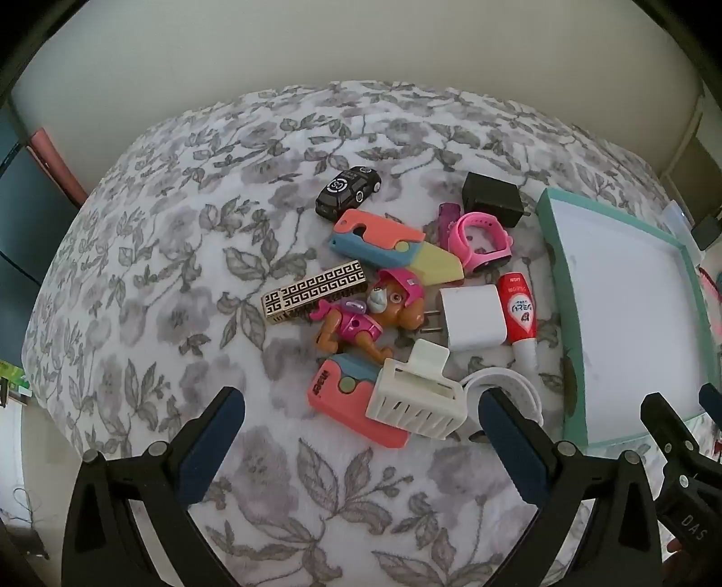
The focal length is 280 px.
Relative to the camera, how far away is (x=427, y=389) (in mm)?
144

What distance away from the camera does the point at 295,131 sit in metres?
0.318

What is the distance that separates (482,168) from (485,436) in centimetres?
26.6

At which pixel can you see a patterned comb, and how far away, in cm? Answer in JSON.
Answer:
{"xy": [312, 294], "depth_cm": 20.0}

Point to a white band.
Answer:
[501, 384]

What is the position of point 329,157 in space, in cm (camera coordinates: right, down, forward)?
(-3.5, -17.4, 28.2)

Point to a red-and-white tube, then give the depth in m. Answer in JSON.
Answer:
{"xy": [518, 316], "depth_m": 0.176}

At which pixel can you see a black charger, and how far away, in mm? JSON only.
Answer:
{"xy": [491, 198], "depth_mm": 208}

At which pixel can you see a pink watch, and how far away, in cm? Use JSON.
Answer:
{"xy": [480, 241], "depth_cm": 22.3}

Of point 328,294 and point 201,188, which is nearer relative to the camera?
point 328,294

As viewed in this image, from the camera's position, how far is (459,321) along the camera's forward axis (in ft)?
0.561

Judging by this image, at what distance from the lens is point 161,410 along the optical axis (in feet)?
0.611

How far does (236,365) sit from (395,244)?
6.03 inches

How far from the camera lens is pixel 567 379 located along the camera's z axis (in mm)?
165

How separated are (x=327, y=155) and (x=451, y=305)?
0.748ft

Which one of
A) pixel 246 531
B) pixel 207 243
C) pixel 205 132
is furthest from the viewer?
pixel 205 132

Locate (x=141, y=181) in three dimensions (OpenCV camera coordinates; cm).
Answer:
(-39.0, -23.1, 34.0)

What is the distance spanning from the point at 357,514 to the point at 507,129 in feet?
1.537

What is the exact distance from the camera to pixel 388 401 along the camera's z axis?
0.451 feet

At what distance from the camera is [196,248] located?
250 millimetres

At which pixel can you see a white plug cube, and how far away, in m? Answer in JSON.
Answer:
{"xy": [469, 320], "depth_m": 0.170}

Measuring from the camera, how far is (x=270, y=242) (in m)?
0.242

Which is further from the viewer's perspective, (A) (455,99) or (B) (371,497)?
(A) (455,99)
